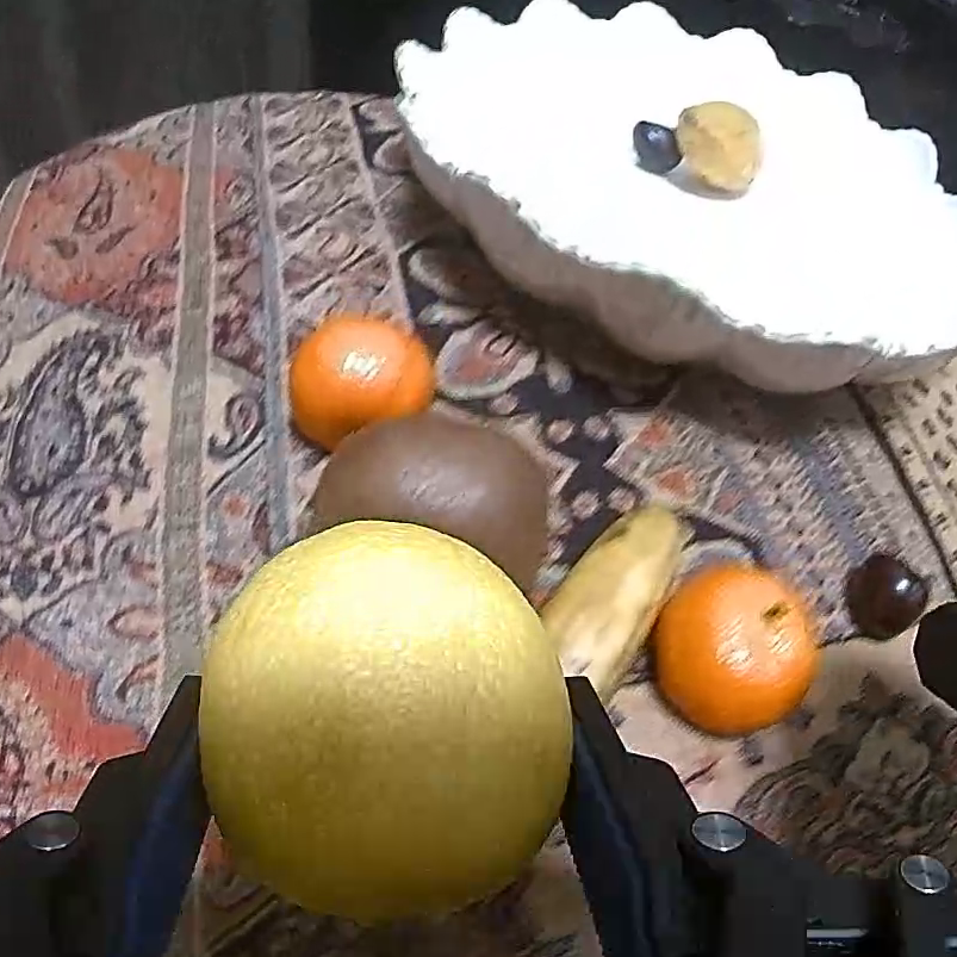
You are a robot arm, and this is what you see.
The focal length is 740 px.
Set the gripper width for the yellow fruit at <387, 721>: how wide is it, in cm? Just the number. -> 4.9
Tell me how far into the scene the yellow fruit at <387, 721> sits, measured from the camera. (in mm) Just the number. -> 84
